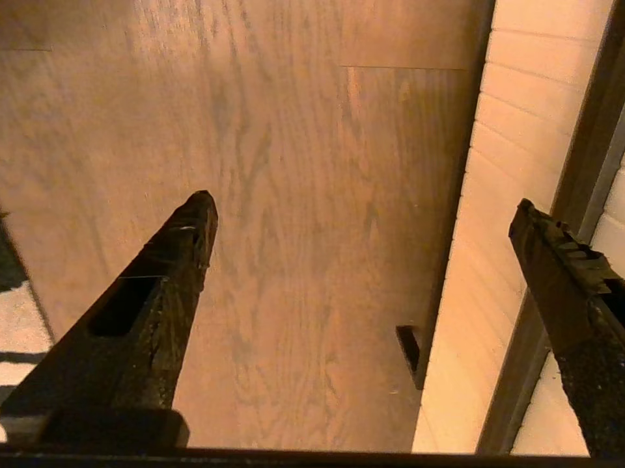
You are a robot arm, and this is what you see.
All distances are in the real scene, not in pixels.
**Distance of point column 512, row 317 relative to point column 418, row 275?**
I'd say 242 mm.

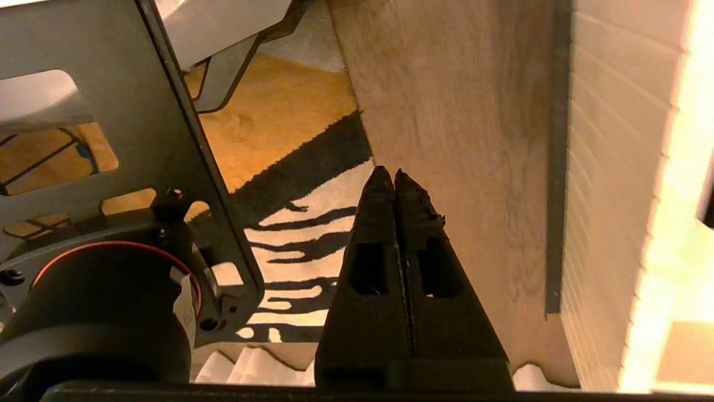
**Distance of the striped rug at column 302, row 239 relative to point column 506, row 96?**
I'd say 469 mm.

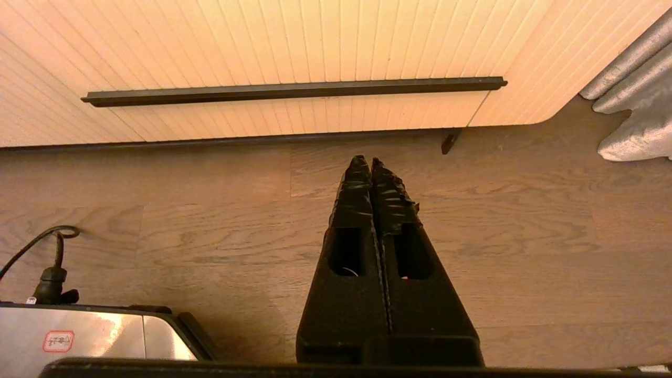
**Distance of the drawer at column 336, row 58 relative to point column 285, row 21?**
I'd say 83 mm.

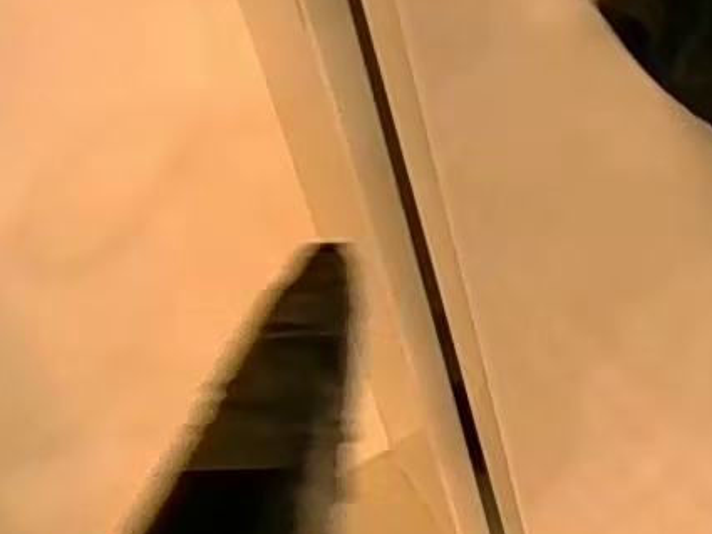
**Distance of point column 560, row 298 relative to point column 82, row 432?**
I'd say 203 mm.

